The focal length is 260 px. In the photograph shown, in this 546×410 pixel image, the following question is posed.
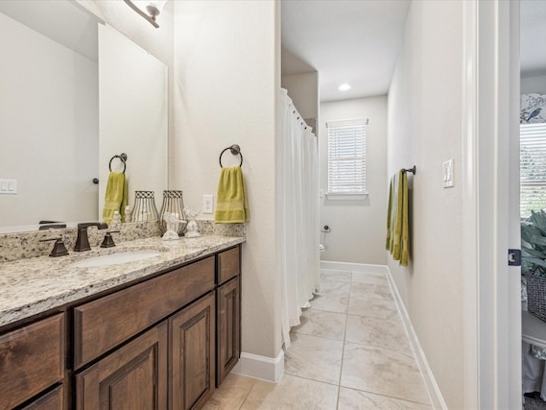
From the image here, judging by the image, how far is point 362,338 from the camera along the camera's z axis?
203cm

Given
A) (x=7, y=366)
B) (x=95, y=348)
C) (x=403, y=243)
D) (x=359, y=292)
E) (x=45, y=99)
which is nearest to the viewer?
(x=7, y=366)

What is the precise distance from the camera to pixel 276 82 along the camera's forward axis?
63.0 inches

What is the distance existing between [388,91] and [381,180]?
1.25 metres

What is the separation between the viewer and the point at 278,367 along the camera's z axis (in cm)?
158

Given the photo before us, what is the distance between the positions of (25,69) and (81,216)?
639mm

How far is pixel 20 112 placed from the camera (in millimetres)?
1045

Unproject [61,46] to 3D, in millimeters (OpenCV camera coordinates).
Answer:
(-957, -720, 1196)

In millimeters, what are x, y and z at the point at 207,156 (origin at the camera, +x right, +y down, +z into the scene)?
(-424, -315, 1700)

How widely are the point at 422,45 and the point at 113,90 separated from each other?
6.29 ft

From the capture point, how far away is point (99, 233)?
1.32 meters

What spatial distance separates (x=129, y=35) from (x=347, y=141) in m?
3.14

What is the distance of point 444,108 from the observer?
4.08 feet

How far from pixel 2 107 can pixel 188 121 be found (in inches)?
35.3

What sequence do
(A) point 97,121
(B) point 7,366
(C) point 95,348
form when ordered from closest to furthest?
1. (B) point 7,366
2. (C) point 95,348
3. (A) point 97,121

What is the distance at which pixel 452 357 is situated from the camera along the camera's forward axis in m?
1.13

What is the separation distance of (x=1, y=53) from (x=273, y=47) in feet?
4.03

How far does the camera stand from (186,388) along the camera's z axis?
1.14 meters

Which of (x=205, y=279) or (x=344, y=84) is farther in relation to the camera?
(x=344, y=84)

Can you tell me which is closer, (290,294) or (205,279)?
(205,279)

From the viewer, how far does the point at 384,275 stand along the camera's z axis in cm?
369

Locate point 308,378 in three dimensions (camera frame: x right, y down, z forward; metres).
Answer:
(0.22, 1.07, 1.58)

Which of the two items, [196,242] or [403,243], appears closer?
[196,242]
